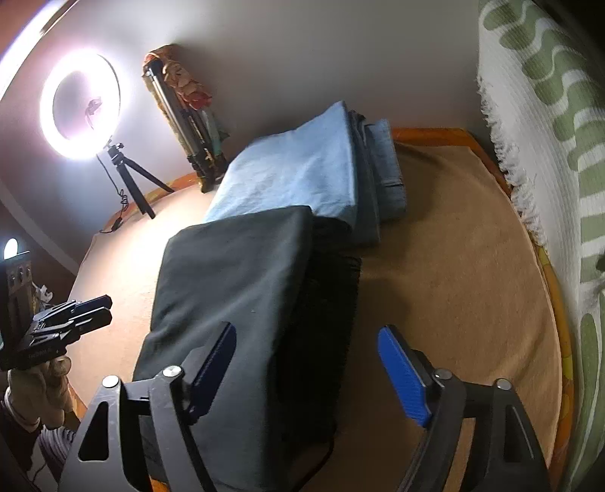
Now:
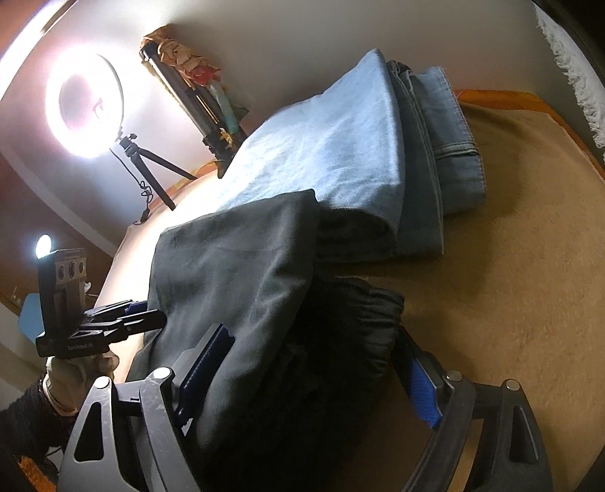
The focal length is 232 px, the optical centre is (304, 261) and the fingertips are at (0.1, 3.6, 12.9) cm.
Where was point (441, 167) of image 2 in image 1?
[379, 193]
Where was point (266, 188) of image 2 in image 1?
[259, 203]
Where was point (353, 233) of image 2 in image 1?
[329, 232]
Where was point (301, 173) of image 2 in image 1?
[288, 194]
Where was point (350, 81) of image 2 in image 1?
[319, 125]
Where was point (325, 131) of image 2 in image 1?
[302, 164]
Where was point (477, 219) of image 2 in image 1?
[400, 223]
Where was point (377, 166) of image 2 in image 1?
[342, 194]
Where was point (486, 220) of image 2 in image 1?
[406, 223]
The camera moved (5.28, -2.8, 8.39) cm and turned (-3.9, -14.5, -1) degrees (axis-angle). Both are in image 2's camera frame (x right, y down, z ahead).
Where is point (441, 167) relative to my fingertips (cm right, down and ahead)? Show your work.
In image 1: (379, 193)
Lens distortion: too large to triangulate
Depth ≈ 12.2 cm
Right of the camera ≈ 8.9 cm
Down from the camera ≈ -6.1 cm
From the fingertips = (right, down, depth) − fingertips = (8.9, -6.1, 12.2) − (0.1, 3.6, 12.9) = (8.8, -9.7, -0.7) cm
Would closing now pinch that exact spot? no
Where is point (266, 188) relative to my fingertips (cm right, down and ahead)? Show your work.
In image 1: (259, 203)
Lens distortion: small
Without the rotation = (259, 203) rotated by (3.9, 14.5, 1) degrees = (319, 187)
Shift in x = 319 − 266 = 53 px
Pixels from centre = 319 − 304 = 15 px
Depth = (focal length × move right − pixels from centre × move ahead) / shift = (232 × 5.28 − 15 × 8.39) / 53 = (1224.96 − 125.85) / 53 = 1099.11 / 53 = 20.7 cm
Right of the camera ≈ -3.5 cm
Down from the camera ≈ -6.8 cm
From the fingertips = (right, down, depth) − fingertips = (-3.5, -6.8, 20.7) − (0.1, 3.6, 12.9) = (-3.6, -10.4, 7.8) cm
Would closing now pinch that exact spot? no
